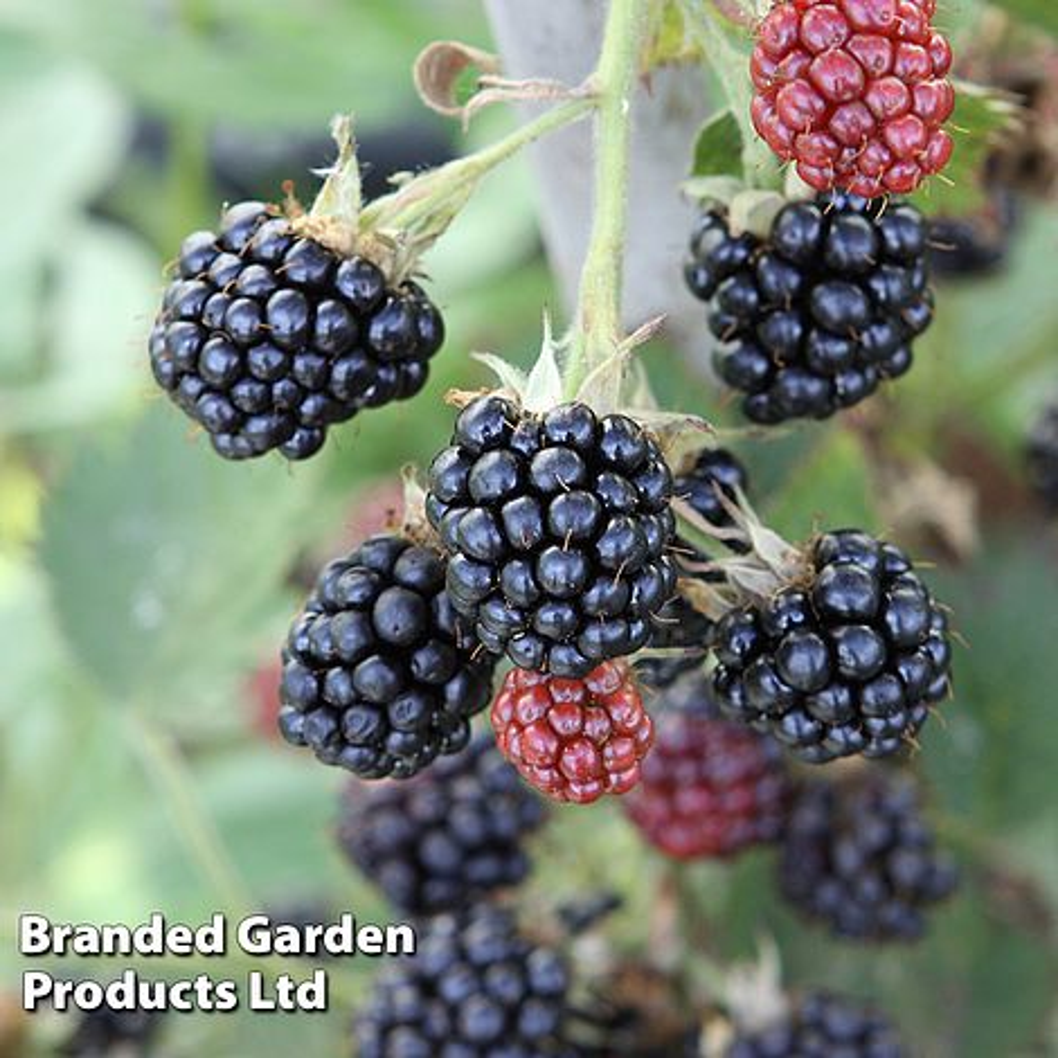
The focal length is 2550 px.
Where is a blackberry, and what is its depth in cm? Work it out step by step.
Position in the image: (284, 336)
Edge pixels: (156, 323), (440, 347)
Apparent span = sqrt((440 - 156)^2 + (347 - 323)^2) = 285 px
Actual span: about 2.6 cm
Distance = focal length * actual span / apparent span = 2550 * 2.6 / 285 = 23.3 cm
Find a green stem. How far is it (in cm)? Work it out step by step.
Position in the image: (464, 174)
Edge pixels: (363, 228), (593, 97)
Apparent span = sqrt((593 - 363)^2 + (228 - 97)^2) = 265 px
Actual span: about 2.4 cm
Distance = focal length * actual span / apparent span = 2550 * 2.4 / 265 = 23.1 cm
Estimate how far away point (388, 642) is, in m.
0.228
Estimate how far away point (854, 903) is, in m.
0.313
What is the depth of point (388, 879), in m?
0.309
